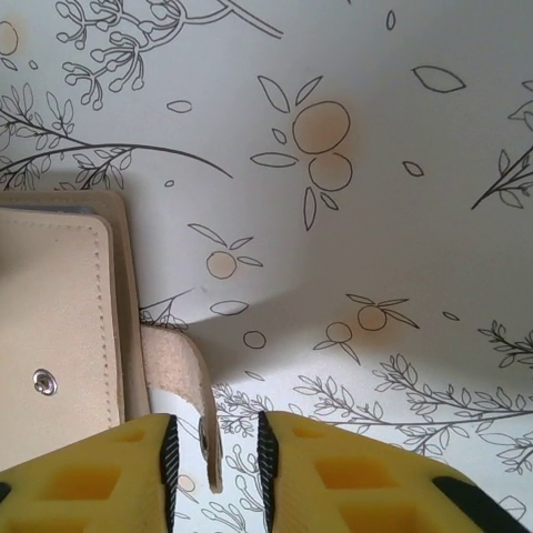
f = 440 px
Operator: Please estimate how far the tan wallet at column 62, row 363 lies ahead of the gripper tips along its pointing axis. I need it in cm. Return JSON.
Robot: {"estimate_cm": 3.4}
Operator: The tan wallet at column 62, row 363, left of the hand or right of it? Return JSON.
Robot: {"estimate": "left"}
